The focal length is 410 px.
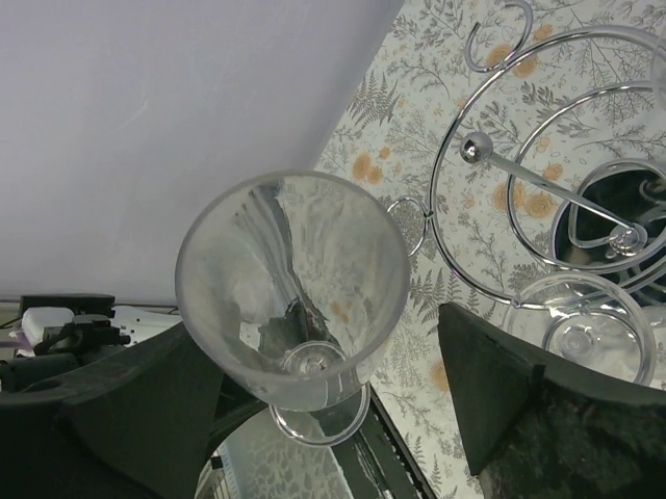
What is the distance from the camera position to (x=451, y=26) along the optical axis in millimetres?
583

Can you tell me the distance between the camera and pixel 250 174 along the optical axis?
838 mm

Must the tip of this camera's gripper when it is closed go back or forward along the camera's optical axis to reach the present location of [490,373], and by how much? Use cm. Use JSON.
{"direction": "back", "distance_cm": 5.2}

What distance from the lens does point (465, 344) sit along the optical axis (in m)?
0.116

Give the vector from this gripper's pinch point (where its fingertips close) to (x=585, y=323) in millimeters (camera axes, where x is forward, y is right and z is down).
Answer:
(46, 121, 15)

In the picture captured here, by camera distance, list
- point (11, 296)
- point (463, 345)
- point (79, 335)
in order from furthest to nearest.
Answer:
point (11, 296) → point (79, 335) → point (463, 345)

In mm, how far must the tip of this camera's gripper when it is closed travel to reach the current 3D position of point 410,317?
447

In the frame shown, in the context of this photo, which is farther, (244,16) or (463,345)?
(244,16)

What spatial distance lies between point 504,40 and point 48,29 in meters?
0.610

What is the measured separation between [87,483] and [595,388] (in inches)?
3.41

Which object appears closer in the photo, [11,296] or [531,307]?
[531,307]

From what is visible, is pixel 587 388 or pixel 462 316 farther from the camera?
pixel 462 316

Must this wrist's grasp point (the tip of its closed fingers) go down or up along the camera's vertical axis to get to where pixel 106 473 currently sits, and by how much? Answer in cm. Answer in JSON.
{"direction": "down", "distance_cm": 2.0}

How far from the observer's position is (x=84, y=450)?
0.063 m

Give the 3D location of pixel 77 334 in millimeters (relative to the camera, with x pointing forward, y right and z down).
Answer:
(379, -243, 75)

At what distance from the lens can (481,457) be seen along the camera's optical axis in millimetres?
104

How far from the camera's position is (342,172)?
735 mm

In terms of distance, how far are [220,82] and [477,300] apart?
546mm

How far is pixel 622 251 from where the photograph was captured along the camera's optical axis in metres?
0.373

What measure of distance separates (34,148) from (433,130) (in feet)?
2.032

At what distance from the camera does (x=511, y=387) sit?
0.086 metres

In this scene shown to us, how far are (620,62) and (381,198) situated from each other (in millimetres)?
343

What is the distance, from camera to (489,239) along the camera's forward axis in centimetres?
49.7

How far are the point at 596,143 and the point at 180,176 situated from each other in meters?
0.671

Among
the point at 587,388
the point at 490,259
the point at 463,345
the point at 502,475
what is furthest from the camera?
the point at 490,259

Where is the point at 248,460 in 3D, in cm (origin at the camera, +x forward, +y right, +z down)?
(86.7, -18.9, 44.2)

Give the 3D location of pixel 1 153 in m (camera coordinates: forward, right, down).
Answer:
(0.623, -0.518, -0.156)
